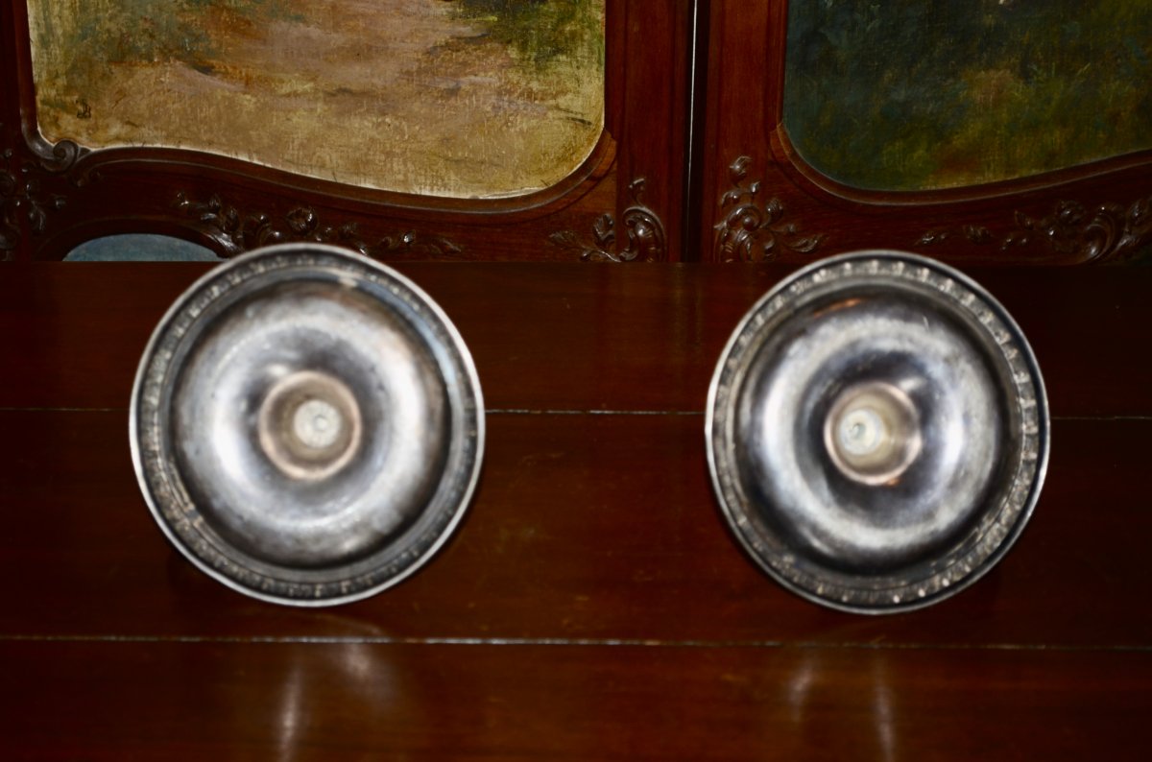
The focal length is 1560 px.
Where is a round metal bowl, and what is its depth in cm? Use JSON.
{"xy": [876, 431], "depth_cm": 105.1}
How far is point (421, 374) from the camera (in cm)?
103.9
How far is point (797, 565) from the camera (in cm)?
102.5
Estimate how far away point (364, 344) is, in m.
1.040
